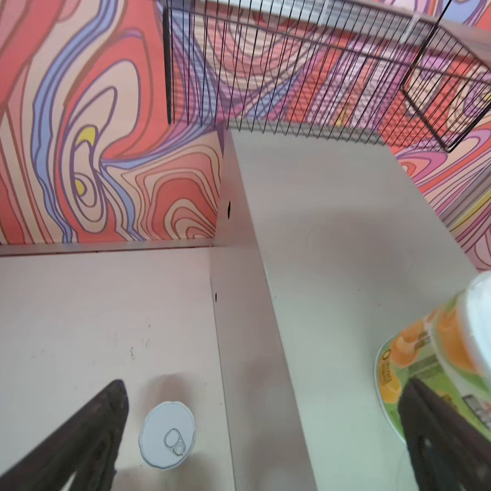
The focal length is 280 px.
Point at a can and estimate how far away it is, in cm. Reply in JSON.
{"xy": [167, 434], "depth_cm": 37.6}
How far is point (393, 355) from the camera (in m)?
0.169
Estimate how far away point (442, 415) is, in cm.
7.5
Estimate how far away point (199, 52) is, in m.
0.393
